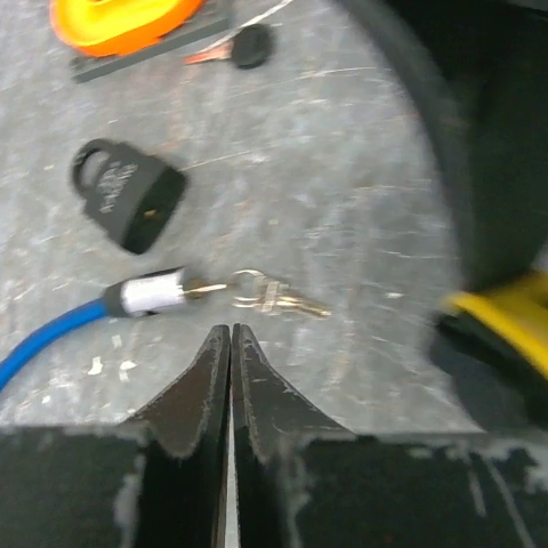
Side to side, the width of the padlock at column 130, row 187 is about 4.9 centimetres.
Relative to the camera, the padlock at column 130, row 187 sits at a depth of 28.3 centimetres.
